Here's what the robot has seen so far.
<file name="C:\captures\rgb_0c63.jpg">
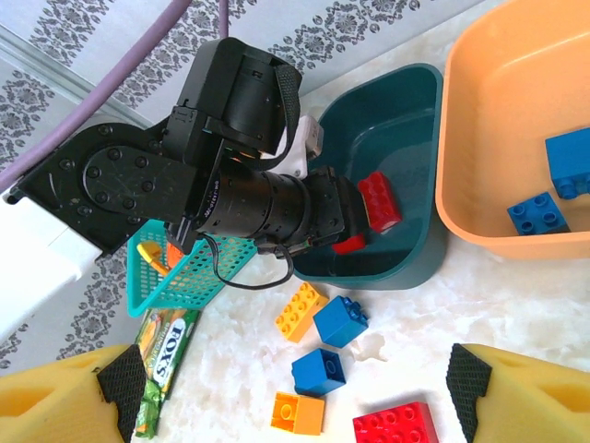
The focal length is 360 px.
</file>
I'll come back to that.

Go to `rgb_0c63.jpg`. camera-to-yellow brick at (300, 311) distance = 408 millimeters
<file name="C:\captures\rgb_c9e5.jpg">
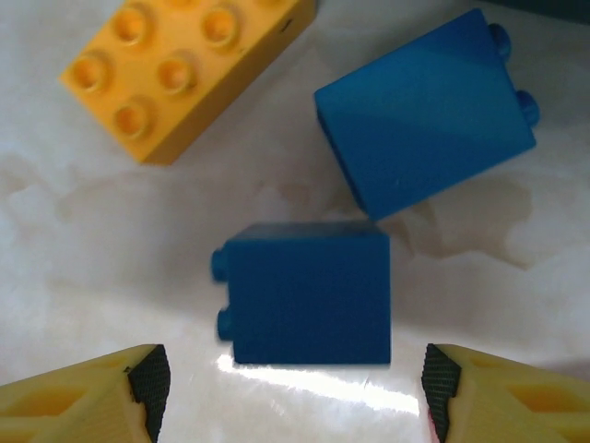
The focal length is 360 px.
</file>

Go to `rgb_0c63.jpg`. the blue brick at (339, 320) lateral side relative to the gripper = Right
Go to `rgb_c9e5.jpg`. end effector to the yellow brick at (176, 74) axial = 32 millimeters
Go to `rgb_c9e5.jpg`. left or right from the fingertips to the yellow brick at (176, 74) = Left
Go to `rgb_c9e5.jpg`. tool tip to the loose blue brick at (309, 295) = 21 millimeters
